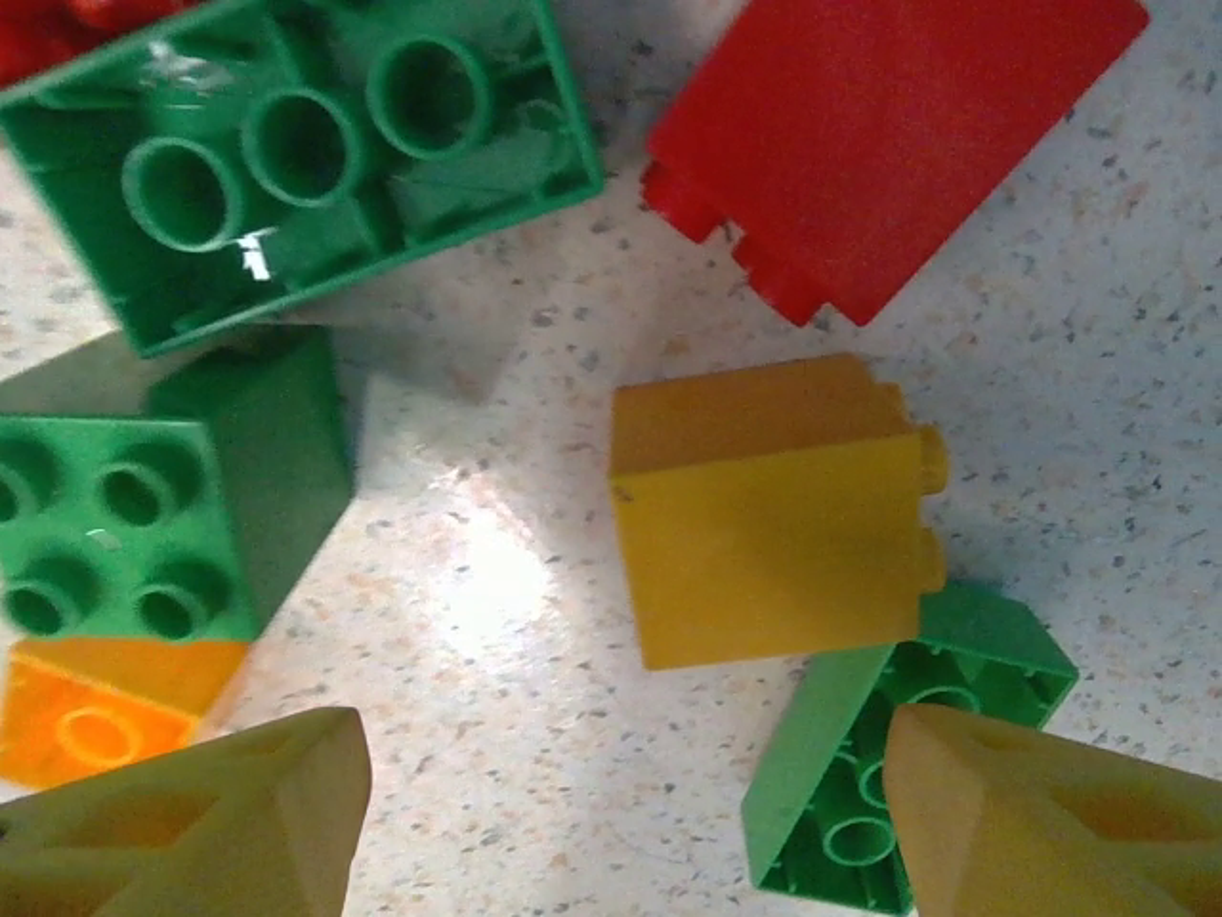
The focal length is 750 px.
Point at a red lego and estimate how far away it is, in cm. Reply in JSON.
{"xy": [842, 128], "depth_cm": 7.4}
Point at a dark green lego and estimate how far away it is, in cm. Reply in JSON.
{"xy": [176, 486], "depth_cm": 8.4}
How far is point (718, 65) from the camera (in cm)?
7.3
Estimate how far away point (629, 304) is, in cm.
11.4
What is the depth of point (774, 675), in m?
0.146
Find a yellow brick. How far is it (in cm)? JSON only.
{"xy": [770, 486], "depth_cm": 9.2}
